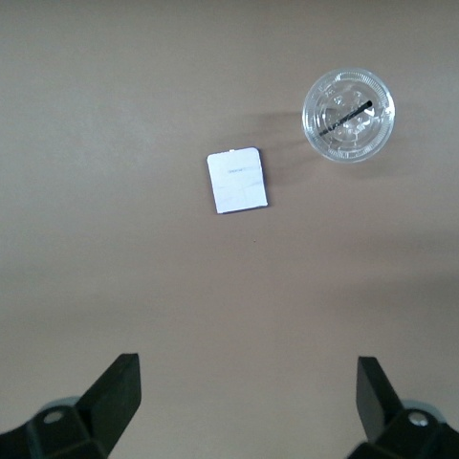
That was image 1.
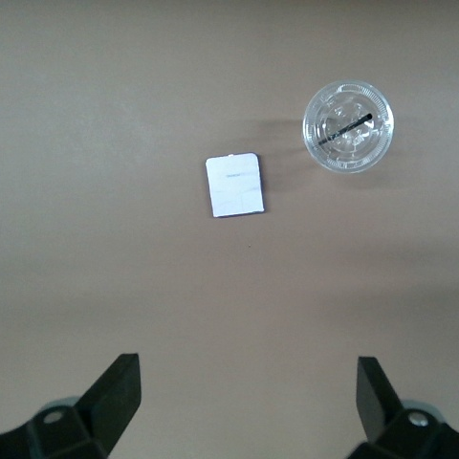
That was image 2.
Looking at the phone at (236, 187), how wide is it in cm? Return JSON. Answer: {"value_cm": 8}
